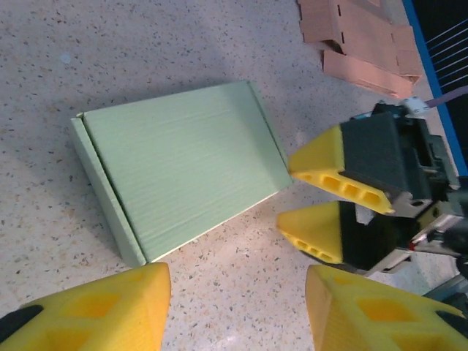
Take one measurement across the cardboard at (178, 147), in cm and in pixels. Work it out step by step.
Physical size ~ 9.8 cm
Endpoints: (157, 98), (213, 227)
Apparent size = sqrt((213 - 157)**2 + (227 - 98)**2) = 141 px
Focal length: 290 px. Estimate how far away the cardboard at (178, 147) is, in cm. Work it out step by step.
Depth = focal length * physical size / apparent size = 290 * 9.8 / 141 = 20.2 cm
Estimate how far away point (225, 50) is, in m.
0.306
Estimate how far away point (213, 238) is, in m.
0.244
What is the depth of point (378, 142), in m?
0.164
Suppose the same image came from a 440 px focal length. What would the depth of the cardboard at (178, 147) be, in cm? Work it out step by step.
Depth = focal length * physical size / apparent size = 440 * 9.8 / 141 = 30.6 cm
